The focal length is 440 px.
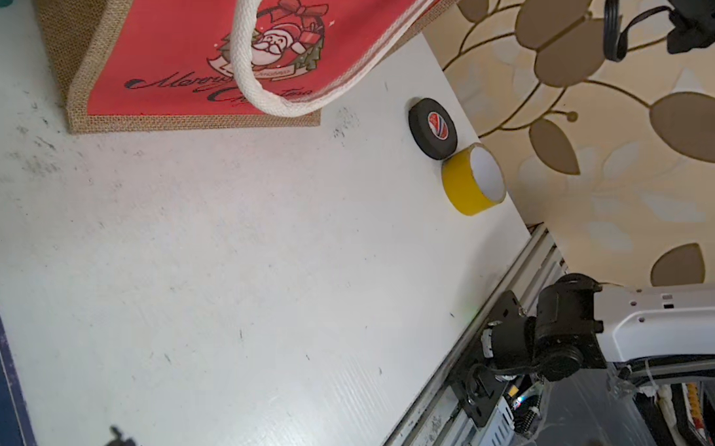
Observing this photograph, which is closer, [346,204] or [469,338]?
[346,204]

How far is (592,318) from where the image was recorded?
45.8cm

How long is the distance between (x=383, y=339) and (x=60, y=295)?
0.294m

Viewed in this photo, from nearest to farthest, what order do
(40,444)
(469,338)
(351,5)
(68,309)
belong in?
(40,444), (68,309), (351,5), (469,338)

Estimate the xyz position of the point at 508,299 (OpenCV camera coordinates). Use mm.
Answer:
(217, 103, 629)

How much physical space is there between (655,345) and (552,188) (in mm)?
393

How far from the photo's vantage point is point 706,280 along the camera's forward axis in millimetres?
681

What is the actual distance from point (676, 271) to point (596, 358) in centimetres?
37.1

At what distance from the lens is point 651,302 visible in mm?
432

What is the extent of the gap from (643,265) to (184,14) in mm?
763

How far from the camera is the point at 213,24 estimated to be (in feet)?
0.962

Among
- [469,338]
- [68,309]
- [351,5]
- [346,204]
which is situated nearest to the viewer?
[68,309]

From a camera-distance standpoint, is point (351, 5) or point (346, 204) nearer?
point (351, 5)

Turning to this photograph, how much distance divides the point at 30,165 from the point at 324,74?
241 millimetres

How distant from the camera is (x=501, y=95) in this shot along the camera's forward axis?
0.766 meters

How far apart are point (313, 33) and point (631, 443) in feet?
2.589

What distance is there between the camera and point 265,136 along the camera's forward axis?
1.490 feet

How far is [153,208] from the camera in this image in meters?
0.357

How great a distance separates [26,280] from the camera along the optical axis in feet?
0.947

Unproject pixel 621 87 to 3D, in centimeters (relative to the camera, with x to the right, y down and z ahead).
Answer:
(39.8, -19.2, 65.5)

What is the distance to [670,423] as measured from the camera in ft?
2.534

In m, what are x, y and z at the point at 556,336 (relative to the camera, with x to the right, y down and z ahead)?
(0.213, 0.113, 0.470)

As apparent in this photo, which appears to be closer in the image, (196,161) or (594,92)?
(196,161)
